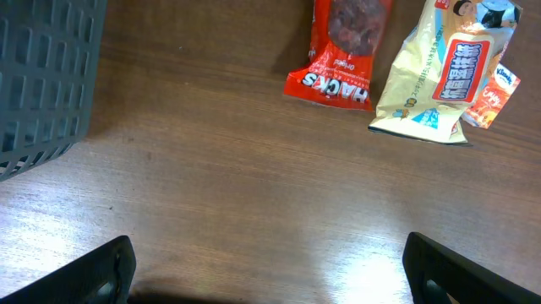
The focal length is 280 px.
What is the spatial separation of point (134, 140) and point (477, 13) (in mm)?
458

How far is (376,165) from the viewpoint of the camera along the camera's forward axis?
391mm

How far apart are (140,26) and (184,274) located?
0.343 metres

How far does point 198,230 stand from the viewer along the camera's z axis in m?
0.387

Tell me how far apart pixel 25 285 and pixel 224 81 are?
15.68 inches

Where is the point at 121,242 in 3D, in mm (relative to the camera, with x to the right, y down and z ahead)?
(-48, 29, 88)

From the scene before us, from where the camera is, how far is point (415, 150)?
39.2 cm

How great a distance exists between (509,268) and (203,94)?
53.5cm

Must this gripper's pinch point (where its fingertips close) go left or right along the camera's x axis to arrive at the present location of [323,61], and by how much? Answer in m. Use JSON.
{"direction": "right", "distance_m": 0.063}

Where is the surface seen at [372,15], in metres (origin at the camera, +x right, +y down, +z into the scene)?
(0.124, -0.169, 0.335)

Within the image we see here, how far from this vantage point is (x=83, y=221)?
376 millimetres

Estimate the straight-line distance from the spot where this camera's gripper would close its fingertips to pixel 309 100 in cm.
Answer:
28.2

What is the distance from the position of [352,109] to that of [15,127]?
13.60 inches

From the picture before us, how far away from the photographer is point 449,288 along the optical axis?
7.2 cm

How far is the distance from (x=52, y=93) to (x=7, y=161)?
7.4cm

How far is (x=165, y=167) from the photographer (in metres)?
0.373

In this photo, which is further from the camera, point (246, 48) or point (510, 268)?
point (510, 268)

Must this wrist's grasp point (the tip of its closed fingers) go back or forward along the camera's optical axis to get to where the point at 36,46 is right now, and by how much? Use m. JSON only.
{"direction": "forward", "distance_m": 0.129}

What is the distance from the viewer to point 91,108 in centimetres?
35.6

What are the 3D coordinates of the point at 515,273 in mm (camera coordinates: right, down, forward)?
(384, 190, 428)

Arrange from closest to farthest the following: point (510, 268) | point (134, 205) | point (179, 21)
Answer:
1. point (179, 21)
2. point (134, 205)
3. point (510, 268)

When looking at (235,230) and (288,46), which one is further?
(235,230)

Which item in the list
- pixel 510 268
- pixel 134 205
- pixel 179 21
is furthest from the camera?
pixel 510 268

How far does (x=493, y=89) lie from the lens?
13.92 inches

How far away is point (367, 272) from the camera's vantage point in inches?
16.21

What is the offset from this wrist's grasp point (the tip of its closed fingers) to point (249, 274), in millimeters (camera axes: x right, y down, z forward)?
(-31, 144, 305)

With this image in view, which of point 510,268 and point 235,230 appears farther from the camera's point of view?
point 510,268
